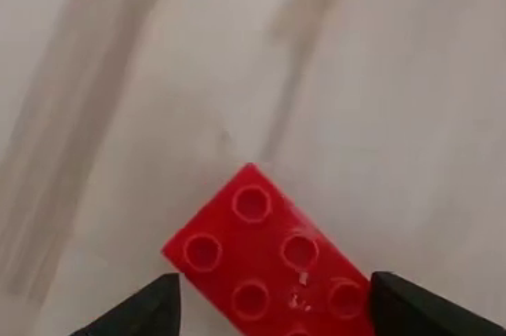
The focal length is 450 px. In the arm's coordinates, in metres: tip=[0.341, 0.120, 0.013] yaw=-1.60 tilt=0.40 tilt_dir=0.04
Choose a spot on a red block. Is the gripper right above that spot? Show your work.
Red block: at (251, 252)
Spot straight below the gripper: (275, 290)
Gap right in the picture ~ -0.006 m
Gap up in the picture ~ 0.009 m
Picture right, in the arm's axes = (cos(yaw), sin(yaw)) = (cos(-1.60), sin(-1.60)) = (-0.029, -1.000)
Picture up, in the arm's axes = (-sin(yaw), cos(yaw)) = (1.000, -0.029)
Move = gap right * picture right + gap up * picture up = -0.006 * (-0.029, -1.000) + 0.009 * (1.000, -0.029) = (0.009, 0.006) m
Target = tip + move = (0.341, 0.120) + (0.009, 0.006) = (0.350, 0.126) m
Distance to move = sqrt(0.009**2 + 0.006**2) = 0.011 m
Lined up (within 0.02 m)? 0.011 < 0.02, so yes
